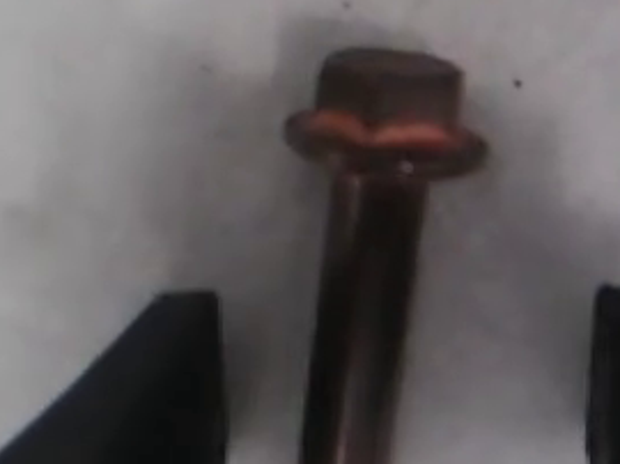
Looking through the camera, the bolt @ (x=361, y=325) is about 5in away.
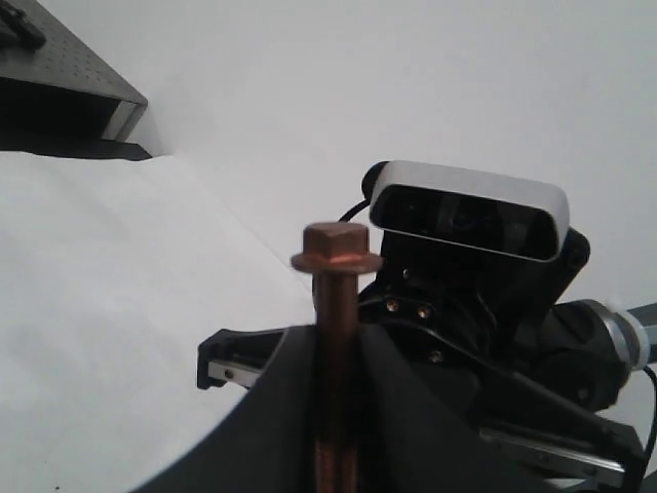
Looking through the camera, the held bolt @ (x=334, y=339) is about 4in away.
